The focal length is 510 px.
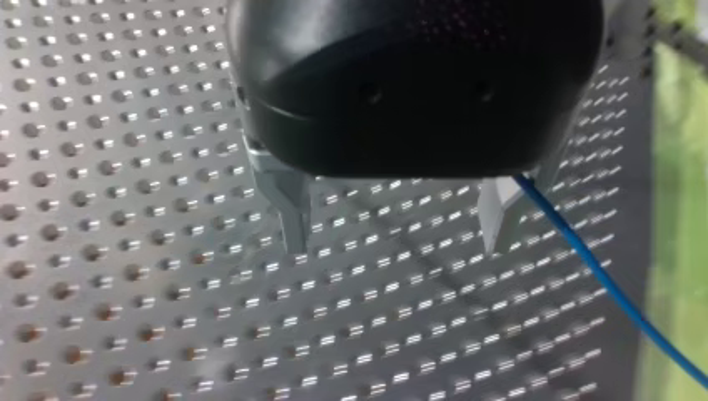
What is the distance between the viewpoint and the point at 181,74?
0.932ft

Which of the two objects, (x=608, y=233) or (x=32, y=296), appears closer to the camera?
(x=32, y=296)

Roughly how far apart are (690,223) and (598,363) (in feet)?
0.483

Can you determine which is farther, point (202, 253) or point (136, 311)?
point (202, 253)

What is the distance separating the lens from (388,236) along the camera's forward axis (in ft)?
0.911

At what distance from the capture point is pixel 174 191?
0.824 feet

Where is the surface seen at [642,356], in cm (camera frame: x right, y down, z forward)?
(16.1, 8.0, 29.1)

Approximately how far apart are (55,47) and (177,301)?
6.10 inches

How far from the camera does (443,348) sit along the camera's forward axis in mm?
256

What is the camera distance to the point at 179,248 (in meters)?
0.239

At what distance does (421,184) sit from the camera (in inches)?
11.80

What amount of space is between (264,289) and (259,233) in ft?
0.098

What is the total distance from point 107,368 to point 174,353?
0.026m

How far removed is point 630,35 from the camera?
0.444 m

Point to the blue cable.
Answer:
[601,269]

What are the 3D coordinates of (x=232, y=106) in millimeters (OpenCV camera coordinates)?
(-72, -63, 289)

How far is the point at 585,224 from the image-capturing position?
32.5 cm

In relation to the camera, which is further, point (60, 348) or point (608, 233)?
point (608, 233)
